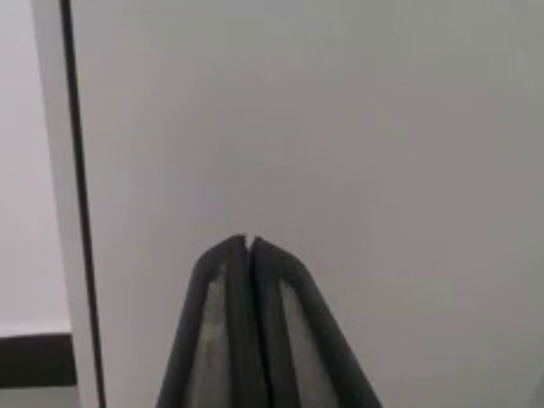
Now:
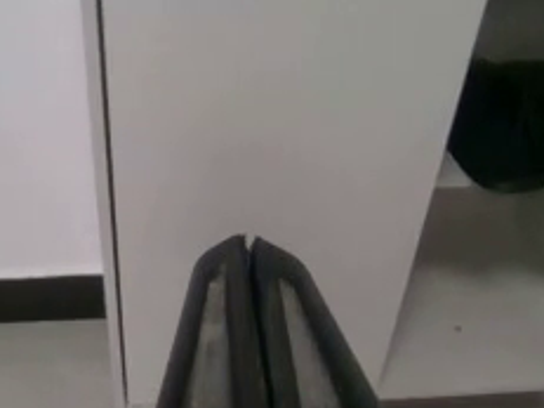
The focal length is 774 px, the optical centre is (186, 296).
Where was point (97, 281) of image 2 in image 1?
[67, 339]
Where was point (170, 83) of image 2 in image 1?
[170, 89]
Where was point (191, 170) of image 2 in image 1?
[207, 238]
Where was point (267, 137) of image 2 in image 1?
[339, 183]
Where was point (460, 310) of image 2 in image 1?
out of view
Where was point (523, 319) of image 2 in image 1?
out of view
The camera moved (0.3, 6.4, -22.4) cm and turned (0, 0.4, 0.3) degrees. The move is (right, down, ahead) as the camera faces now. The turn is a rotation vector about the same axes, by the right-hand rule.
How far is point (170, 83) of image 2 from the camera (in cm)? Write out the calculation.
Same point in image 1: (170, 89)
Lens distortion: small
Without the rotation = (170, 89) rotated by (0, -0.4, -0.3) degrees = (164, 89)
Parallax in x = 164 - 170 = -6 px, too small to triangulate
Depth by eye ≈ 48.7 cm
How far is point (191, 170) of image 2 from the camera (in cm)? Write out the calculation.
Same point in image 1: (207, 238)
Lens distortion: small
Without the rotation = (207, 238) rotated by (0, -0.4, -0.3) degrees = (201, 238)
Parallax in y = 238 - 170 = 68 px
Pixels from centre = 238 - 296 = -58 px
Depth = (focal length * move down - pixels from centre * move ahead) / parallax = (774 * 6.4 - (-58) * (-22.4)) / 68 = (4953.6 - 1299.2) / 68 = 3654.4 / 68 = 53.7 cm
